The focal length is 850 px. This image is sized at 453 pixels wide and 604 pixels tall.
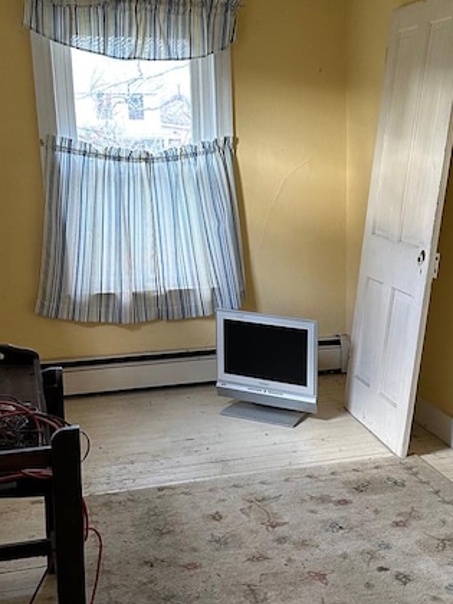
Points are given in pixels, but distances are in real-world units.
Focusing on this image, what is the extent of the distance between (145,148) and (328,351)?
1591 millimetres

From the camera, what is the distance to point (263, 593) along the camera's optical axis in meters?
2.69

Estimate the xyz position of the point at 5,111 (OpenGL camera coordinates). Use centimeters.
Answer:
(-111, 96, -443)

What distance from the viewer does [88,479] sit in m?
3.64

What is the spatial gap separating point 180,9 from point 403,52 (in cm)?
122

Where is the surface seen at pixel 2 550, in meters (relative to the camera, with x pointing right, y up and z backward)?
(-0.64, -0.72, -2.51)

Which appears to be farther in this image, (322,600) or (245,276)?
(245,276)

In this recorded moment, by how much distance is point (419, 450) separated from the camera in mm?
3839

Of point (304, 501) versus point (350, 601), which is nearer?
point (350, 601)

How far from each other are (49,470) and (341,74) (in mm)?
3299

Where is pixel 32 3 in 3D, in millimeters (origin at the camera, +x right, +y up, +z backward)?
(-936, 1450, -4286)

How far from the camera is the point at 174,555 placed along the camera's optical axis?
2952 mm

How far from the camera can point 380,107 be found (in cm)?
432

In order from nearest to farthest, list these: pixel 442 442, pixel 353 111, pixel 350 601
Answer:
pixel 350 601, pixel 442 442, pixel 353 111

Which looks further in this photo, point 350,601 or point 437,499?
point 437,499

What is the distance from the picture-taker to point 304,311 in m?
5.01

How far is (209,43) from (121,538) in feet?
8.71

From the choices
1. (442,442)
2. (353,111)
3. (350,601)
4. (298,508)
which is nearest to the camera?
(350,601)

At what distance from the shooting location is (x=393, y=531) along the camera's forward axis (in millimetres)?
3069

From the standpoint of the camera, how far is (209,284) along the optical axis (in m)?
4.81

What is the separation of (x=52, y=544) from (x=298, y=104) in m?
3.02

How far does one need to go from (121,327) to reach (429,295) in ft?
5.98

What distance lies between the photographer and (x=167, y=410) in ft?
14.8
